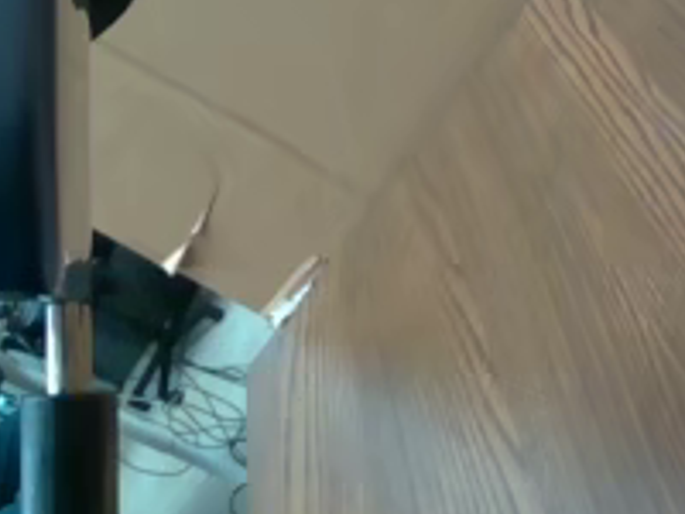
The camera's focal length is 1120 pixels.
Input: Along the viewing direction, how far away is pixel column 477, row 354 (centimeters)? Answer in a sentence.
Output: The z-distance from the camera to pixel column 477, row 354 is 68.6 cm.
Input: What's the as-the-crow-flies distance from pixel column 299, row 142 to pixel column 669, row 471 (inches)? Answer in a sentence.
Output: Pixel column 669, row 471 lies at a distance from pixel column 299, row 142 of about 21.4 in.
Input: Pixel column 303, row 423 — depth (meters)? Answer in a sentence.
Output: The estimated depth of pixel column 303, row 423 from the camera is 0.856 m.
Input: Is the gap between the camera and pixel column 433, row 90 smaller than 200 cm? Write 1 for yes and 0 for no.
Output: 1
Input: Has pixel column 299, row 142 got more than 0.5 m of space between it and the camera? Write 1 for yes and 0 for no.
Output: 1
